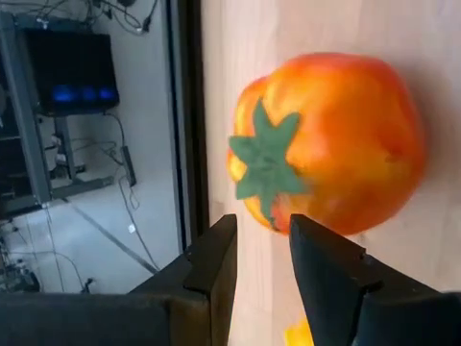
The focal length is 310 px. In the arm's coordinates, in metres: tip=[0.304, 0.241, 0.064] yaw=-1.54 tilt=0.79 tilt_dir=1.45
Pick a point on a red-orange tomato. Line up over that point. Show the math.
Red-orange tomato: pixel (328, 144)
Going straight down, the gripper lands at: (285, 222)
Offset right in the picture ~ 0.013 m
Offset up in the picture ~ 0.030 m
Picture right, in the arm's axes = (cos(yaw), sin(yaw)) = (cos(-1.54), sin(-1.54)) = (0.031, -1.000)
Picture up, in the arm's axes = (-sin(yaw), cos(yaw)) = (1.000, 0.031)
Move = offset right * picture right + offset up * picture up = 0.013 * (0.031, -1.000) + 0.030 * (1.000, 0.031) = (0.030, -0.012) m
New position = tip + move = (0.304, 0.241) + (0.030, -0.012) = (0.334, 0.229) m
Distance to move = sqrt(0.030**2 + (-0.012)**2) = 0.032 m
Lined up already (within 0.02 m)? 0.032 >= 0.02, so no
